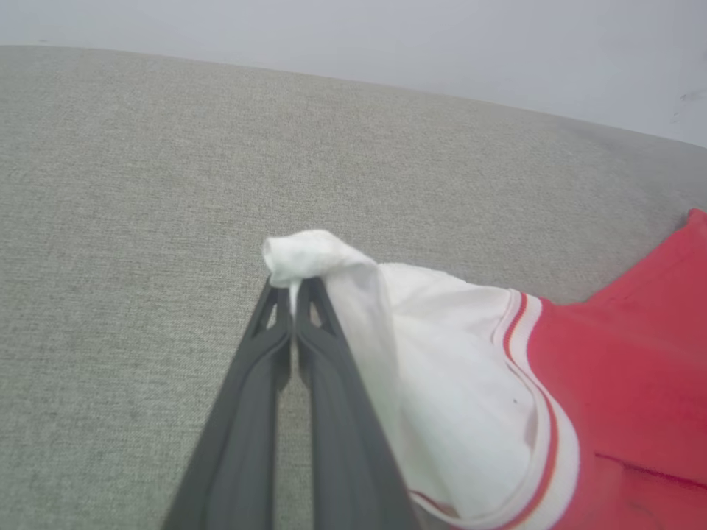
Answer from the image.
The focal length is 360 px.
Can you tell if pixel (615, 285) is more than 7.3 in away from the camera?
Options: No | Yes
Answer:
Yes
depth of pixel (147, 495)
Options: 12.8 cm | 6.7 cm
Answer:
12.8 cm
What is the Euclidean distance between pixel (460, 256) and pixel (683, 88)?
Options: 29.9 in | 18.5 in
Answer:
29.9 in
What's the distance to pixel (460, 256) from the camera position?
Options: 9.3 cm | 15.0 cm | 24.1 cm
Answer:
24.1 cm
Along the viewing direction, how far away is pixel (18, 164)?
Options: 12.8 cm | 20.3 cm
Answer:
20.3 cm
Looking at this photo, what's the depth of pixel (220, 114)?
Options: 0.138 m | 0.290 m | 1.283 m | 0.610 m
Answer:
0.290 m
